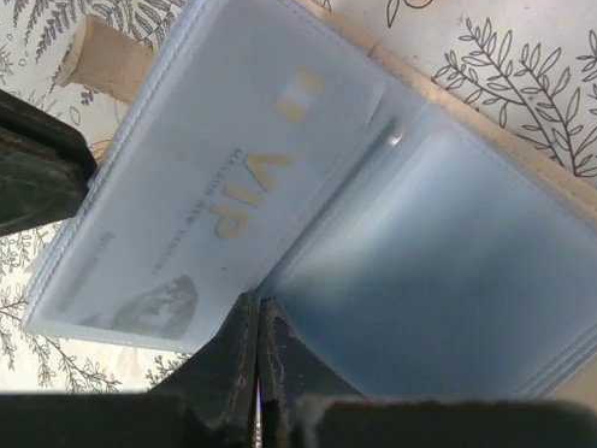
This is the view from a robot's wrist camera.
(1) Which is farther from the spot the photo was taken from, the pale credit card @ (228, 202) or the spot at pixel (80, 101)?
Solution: The spot at pixel (80, 101).
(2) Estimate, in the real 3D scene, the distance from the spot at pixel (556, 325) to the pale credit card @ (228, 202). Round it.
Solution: About 8 cm.
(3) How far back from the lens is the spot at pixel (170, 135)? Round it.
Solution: About 11 cm.
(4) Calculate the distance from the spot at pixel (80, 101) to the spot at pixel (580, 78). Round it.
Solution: About 17 cm.
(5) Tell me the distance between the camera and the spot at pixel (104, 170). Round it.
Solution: About 11 cm.
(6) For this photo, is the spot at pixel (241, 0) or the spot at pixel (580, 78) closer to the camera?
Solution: The spot at pixel (241, 0).
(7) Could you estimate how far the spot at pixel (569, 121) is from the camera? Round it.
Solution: About 12 cm.
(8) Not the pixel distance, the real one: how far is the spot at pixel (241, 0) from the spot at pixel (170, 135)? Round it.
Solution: About 3 cm.
